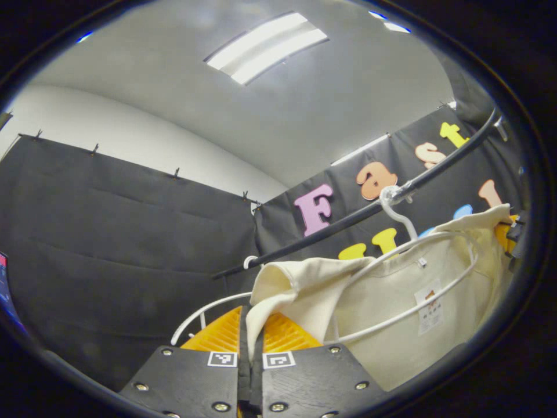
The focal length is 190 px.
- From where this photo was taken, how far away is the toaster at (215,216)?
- can't see any toaster
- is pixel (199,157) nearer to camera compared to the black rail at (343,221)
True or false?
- false
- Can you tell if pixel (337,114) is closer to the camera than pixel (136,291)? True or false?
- false
